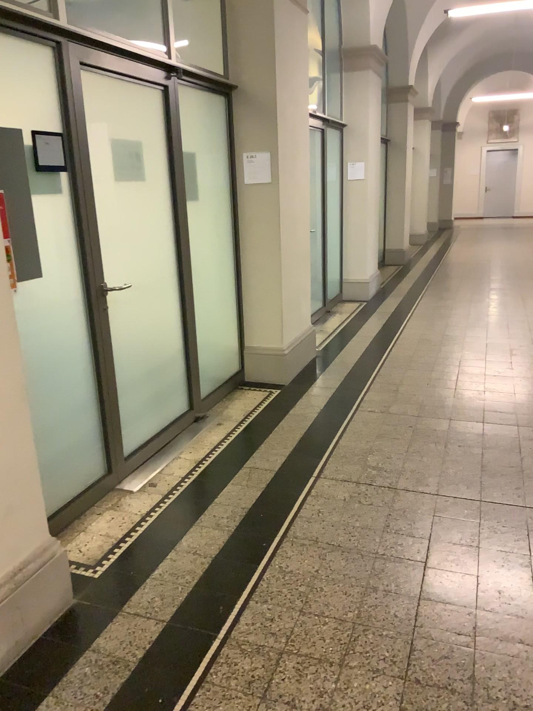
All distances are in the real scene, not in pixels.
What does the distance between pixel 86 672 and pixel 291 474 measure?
1504 mm

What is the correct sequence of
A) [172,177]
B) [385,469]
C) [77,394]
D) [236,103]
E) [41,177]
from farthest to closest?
[236,103], [172,177], [385,469], [77,394], [41,177]

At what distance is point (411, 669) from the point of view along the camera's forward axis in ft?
6.19

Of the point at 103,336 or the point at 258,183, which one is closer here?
the point at 103,336

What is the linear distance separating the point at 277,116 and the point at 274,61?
1.19 feet

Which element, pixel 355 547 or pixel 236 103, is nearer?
pixel 355 547

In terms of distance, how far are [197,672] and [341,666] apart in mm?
465

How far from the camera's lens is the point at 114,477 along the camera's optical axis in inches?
124

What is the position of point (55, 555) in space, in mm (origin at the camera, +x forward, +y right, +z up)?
(2203, -781, -773)

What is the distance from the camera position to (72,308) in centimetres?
276

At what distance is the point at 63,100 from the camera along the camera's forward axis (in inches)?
102

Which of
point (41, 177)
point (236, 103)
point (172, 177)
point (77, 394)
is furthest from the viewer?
point (236, 103)

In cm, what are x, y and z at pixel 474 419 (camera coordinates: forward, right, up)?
(382, 135, -46)

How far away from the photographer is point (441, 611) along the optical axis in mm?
2129

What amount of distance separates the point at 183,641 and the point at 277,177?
319 cm

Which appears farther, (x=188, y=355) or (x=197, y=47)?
(x=197, y=47)

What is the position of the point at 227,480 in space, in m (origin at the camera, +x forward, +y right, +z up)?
(3.15, -0.20, -0.71)

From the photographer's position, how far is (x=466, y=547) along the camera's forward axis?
2.49 meters

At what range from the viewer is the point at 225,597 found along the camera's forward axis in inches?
88.5

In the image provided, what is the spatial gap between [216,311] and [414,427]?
1665 millimetres

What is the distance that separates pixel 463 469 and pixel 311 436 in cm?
93

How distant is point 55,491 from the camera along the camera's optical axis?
2701 millimetres

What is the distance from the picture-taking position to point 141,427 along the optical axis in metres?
3.43
